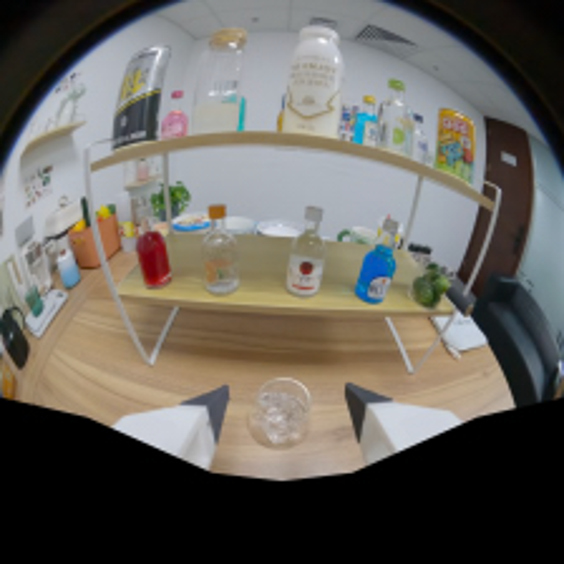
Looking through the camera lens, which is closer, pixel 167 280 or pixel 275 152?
pixel 167 280

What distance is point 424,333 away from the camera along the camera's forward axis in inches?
16.98

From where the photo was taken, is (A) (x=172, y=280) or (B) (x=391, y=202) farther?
(B) (x=391, y=202)

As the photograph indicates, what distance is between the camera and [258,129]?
1.56 meters

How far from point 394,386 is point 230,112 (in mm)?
447

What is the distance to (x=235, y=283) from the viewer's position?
246mm

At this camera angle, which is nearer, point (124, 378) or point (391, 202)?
point (124, 378)

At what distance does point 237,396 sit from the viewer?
0.30 metres

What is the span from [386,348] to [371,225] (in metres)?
1.97

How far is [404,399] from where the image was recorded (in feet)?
0.97

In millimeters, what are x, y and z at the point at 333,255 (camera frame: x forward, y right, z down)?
(351, 84, -46)

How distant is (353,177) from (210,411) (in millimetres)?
2133

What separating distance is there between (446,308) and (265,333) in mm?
321

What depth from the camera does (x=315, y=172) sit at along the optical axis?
1.79 meters

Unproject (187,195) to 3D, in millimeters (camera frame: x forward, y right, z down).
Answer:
(1293, -632, -592)

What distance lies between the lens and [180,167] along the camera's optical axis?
1702mm

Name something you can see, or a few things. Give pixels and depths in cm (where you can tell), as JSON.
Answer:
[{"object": "tall white jug", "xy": [310, 84]}, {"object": "two-tier shelf", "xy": [290, 295], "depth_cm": 25.2}, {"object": "white-labelled bottle", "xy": [305, 258], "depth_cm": 22.2}, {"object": "blue bottle", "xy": [376, 273], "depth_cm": 22.8}]

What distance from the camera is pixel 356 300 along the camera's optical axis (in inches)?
9.96
